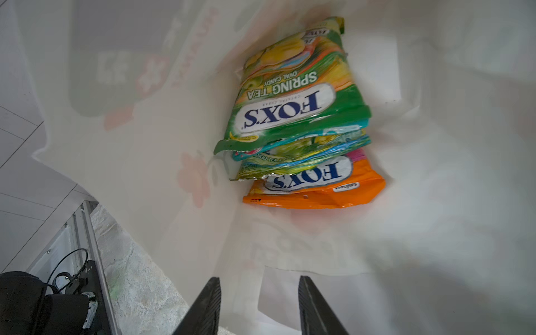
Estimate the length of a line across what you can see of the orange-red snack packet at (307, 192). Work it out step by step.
Real size ~ 11.0 cm
Edges: (266, 205), (375, 172)
Size in the image = sqrt((375 - 266)**2 + (205 - 172)**2) = 114 px
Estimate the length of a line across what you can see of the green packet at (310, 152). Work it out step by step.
Real size ~ 13.3 cm
Edges: (236, 176), (366, 135)
Size in the image = sqrt((366 - 236)**2 + (176 - 135)**2) = 136 px
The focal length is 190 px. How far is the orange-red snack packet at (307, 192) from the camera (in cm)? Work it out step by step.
Depth = focal length * real size / size in the image = 190 * 11.0 / 114 = 18.3 cm
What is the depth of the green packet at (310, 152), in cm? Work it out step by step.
Depth = focal length * real size / size in the image = 190 * 13.3 / 136 = 18.6 cm
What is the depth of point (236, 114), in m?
0.198
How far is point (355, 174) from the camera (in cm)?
17.1
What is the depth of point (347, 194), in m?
0.175
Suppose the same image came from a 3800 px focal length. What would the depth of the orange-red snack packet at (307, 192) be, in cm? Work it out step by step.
Depth = focal length * real size / size in the image = 3800 * 11.0 / 114 = 366.7 cm
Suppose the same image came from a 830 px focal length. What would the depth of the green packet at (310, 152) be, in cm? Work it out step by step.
Depth = focal length * real size / size in the image = 830 * 13.3 / 136 = 81.2 cm
